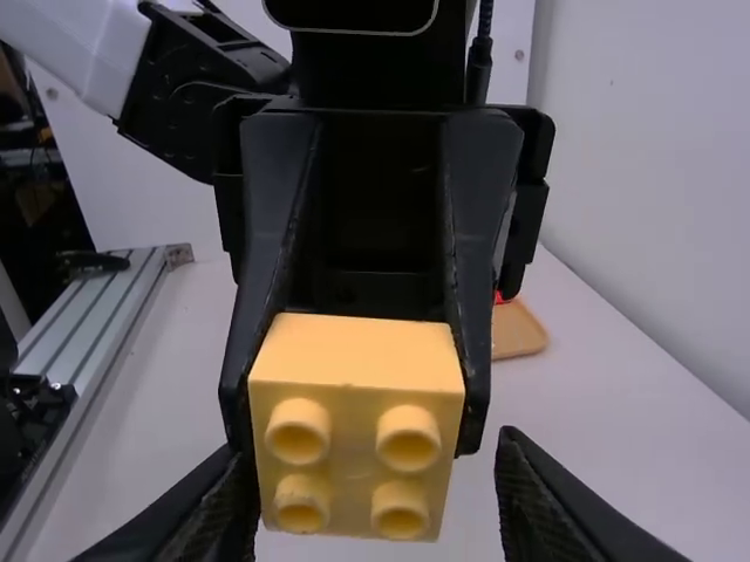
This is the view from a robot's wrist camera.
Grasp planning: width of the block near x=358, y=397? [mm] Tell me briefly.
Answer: The breadth of the block near x=358, y=397 is about 30 mm.
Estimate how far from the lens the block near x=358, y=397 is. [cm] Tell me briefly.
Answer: The depth of the block near x=358, y=397 is 6.4 cm.
